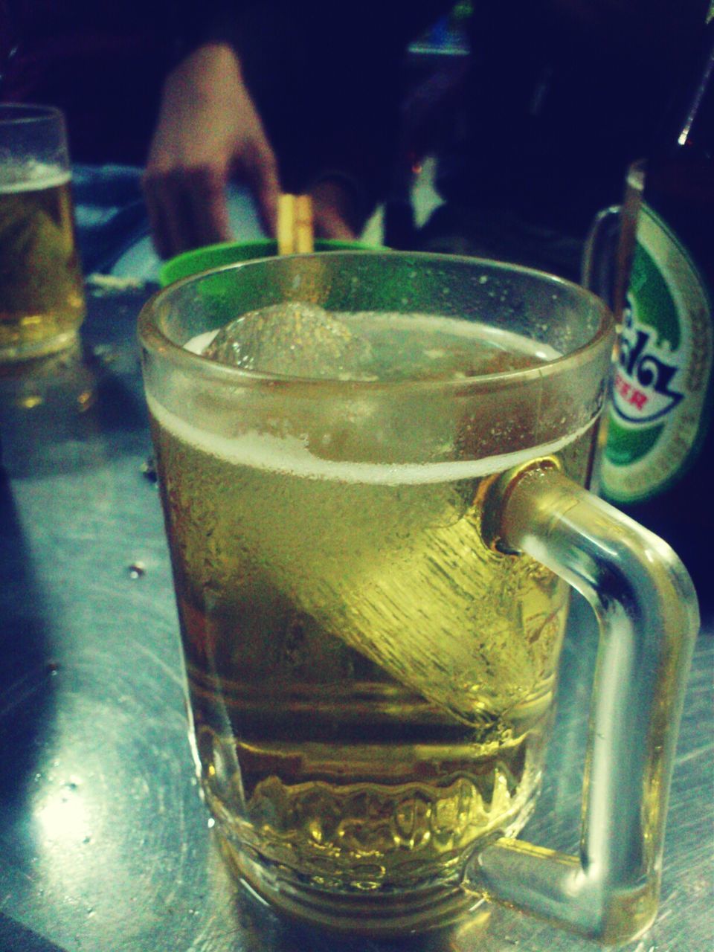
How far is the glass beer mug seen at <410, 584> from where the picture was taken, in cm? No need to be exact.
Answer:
23 cm
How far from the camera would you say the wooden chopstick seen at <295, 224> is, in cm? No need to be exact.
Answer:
44 cm
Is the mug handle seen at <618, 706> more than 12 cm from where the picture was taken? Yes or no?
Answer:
yes
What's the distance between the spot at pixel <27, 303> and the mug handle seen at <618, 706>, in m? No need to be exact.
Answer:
0.38 m
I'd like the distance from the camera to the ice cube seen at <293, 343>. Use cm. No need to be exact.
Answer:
26 cm
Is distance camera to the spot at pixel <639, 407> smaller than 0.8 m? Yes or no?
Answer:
yes
